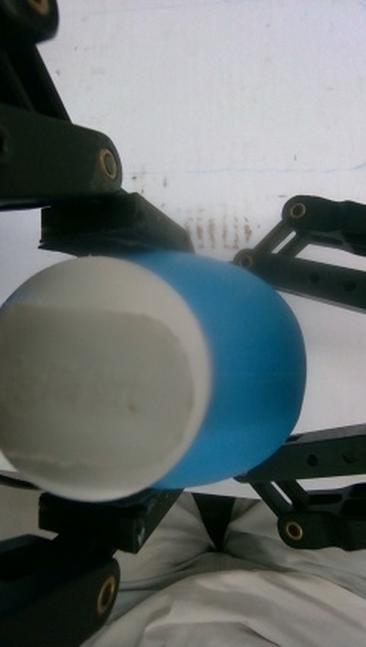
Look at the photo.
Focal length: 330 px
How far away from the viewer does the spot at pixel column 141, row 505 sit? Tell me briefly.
Approximately 75 mm.
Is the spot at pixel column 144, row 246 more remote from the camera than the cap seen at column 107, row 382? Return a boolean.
true
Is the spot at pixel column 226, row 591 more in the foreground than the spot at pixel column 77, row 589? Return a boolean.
false
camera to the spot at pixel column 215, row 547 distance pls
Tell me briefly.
469 mm, roughly.
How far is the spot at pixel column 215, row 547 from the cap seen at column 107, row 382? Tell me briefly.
Around 513 mm.
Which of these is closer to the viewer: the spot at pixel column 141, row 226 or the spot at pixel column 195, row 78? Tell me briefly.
It's the spot at pixel column 141, row 226.
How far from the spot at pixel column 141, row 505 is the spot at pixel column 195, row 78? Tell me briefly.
Looks like 384 mm.
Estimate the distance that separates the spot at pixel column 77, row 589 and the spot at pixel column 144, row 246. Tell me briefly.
Roughly 73 mm in a straight line.
